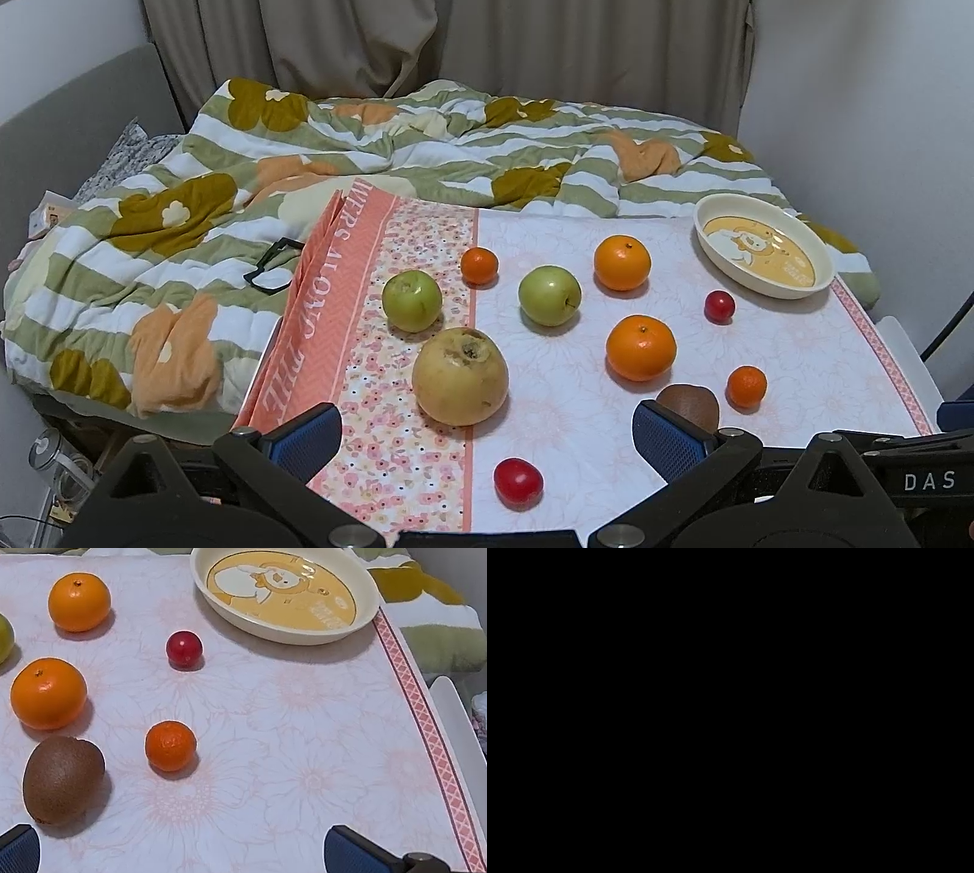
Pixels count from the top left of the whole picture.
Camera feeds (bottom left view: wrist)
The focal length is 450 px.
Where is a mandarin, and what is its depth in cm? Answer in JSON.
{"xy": [171, 745], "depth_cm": 30.6}
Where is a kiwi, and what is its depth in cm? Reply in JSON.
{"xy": [63, 778], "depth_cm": 27.4}
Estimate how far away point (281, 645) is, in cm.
41.2
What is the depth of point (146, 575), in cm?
47.1
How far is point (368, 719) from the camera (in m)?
0.361
